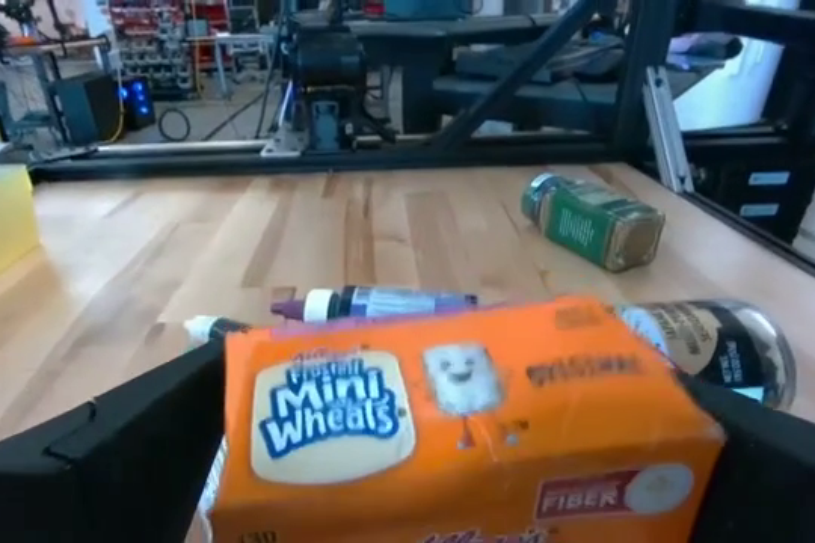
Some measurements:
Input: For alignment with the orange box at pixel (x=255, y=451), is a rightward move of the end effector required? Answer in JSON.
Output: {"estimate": false}
